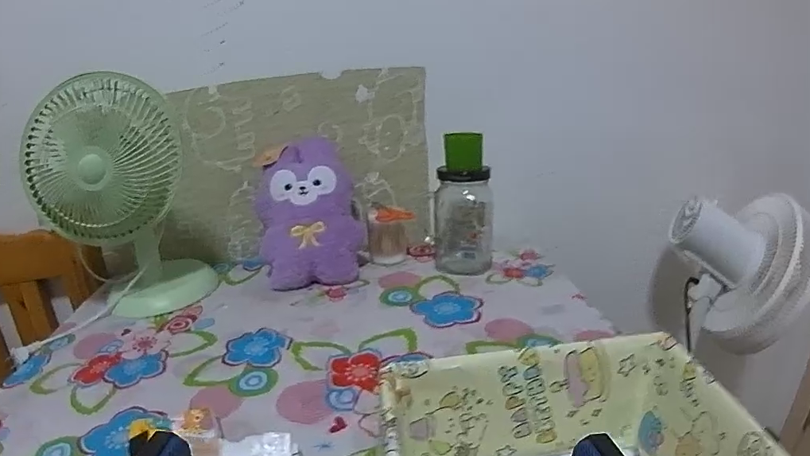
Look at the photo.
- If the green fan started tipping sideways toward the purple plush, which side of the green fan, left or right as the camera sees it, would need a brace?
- Right.
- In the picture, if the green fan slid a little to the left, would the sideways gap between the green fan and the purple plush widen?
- Yes.
